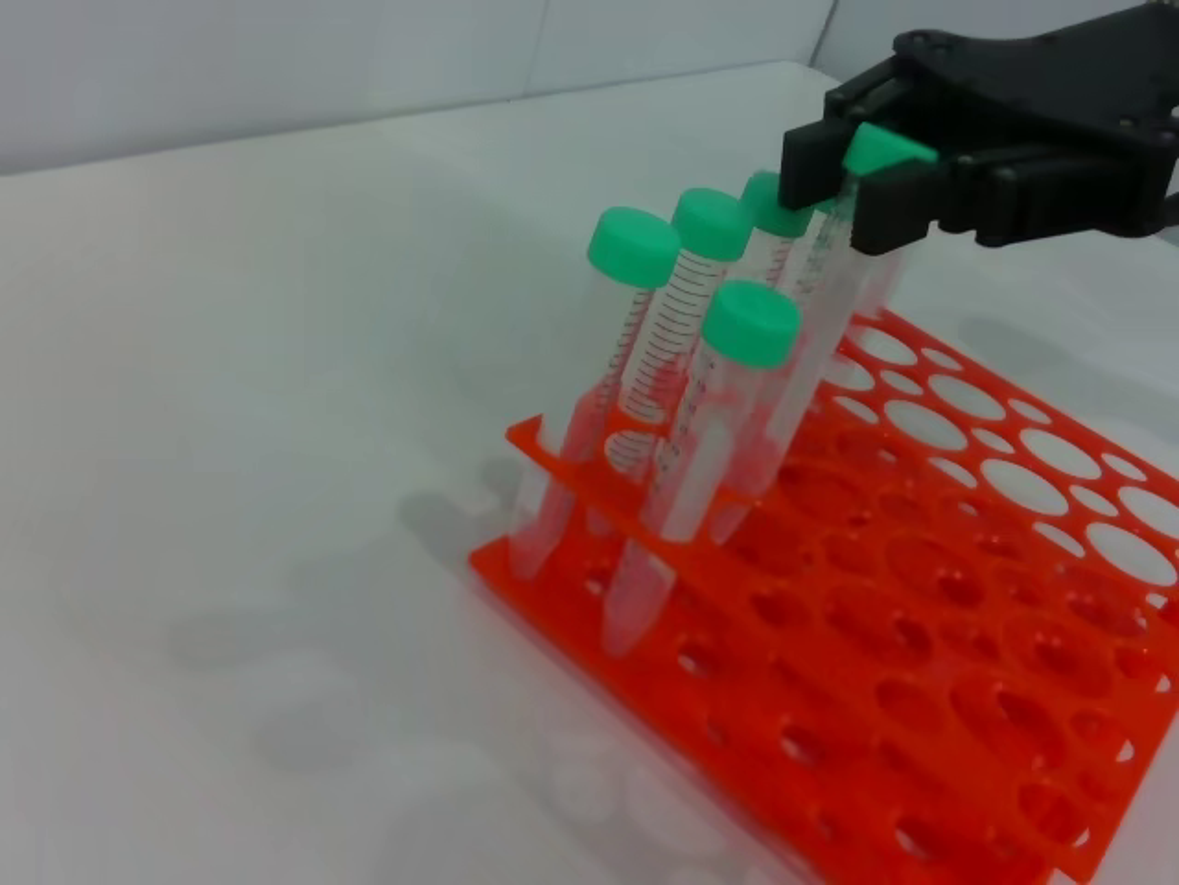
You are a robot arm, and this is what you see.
Is the width of the green screw cap at pixel x=636, y=244 under 2 inches? (yes/no)
Answer:
Yes.
how far and which way, in camera directions (left/right, up/down, forward/back), is the test tube at pixel x=750, y=327 from the green screw cap at pixel x=636, y=244?
Answer:
Right: 0.9 inches, down: 0.8 inches, back: 0.5 inches.
In this photo, with respect to the green screw cap at pixel x=636, y=244, does the orange rack at pixel x=918, y=668 appear left or right?
Answer:
Right.
